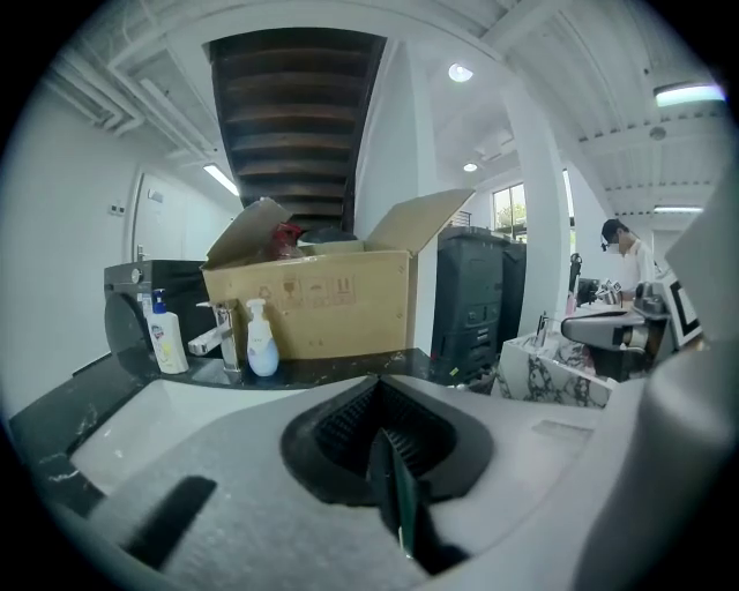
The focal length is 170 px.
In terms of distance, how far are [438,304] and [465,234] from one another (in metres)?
0.403

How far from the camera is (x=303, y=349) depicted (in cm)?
41.6

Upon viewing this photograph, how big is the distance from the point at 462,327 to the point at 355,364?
721 millimetres

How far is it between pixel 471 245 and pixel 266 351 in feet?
3.287

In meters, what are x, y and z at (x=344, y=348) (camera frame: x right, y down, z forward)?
(-0.078, 0.145, 0.440)

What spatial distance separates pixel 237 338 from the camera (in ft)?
1.080

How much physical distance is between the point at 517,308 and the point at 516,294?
10.5 cm

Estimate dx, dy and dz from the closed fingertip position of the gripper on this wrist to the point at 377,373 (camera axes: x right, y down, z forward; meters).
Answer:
(-0.002, 0.131, 0.266)

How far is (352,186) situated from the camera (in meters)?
1.753

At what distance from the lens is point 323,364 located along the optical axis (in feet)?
1.338

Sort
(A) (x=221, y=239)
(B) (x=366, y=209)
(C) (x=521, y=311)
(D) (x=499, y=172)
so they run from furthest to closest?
(D) (x=499, y=172), (B) (x=366, y=209), (C) (x=521, y=311), (A) (x=221, y=239)

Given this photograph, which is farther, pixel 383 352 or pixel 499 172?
pixel 499 172

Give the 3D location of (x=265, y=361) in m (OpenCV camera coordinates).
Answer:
(-0.234, 0.148, 0.323)

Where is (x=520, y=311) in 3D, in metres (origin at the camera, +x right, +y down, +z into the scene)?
(1.093, 0.138, 1.083)

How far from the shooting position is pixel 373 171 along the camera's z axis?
1318 mm

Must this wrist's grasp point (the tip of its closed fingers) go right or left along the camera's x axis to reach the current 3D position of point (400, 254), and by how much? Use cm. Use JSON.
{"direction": "right", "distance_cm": 5.1}

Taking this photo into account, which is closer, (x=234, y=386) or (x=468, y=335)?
(x=234, y=386)

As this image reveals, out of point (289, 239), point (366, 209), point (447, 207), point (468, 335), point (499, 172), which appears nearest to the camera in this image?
point (447, 207)

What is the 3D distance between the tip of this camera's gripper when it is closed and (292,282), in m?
0.322

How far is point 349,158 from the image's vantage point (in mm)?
1451

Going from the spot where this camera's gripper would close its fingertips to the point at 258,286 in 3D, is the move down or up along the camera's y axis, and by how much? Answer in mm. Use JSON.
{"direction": "up", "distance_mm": 67}

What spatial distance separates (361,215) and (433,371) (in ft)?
5.768

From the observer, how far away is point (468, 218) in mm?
6076

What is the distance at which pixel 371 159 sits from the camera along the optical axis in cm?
139.4

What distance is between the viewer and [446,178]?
16.197ft

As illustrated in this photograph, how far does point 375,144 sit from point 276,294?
1.546 metres

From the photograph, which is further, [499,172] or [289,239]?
[499,172]
